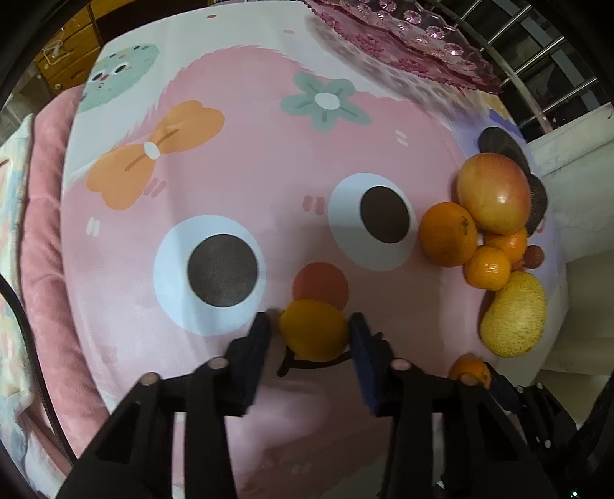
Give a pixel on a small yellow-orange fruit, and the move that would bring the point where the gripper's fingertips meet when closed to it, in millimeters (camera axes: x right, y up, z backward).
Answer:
(313,329), offset (4, 2, 23)

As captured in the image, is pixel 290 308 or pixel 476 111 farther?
pixel 476 111

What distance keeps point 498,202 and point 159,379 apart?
20.2 centimetres

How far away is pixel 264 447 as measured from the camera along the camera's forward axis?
0.114 metres

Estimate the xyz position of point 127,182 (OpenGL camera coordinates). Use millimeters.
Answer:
(-117, 52, -117)

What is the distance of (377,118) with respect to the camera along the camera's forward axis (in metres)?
0.165

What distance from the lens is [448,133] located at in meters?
0.186

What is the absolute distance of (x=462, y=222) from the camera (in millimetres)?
123

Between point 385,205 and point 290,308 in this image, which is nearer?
point 290,308

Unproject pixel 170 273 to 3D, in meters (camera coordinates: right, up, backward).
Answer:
(-0.076, -0.007, -0.118)

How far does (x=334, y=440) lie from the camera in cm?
12.4

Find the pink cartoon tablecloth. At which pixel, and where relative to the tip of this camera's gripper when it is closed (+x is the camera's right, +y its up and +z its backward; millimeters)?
(238, 161), offset (-42, 96, -4)

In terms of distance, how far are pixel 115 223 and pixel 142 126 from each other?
0.252ft

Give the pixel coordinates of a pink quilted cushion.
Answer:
(42, 245)

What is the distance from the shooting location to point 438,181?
6.66 inches

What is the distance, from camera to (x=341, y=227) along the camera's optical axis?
0.143m

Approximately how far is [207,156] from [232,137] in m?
0.022

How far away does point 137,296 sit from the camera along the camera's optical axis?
112 millimetres

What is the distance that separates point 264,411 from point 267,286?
7.6 cm
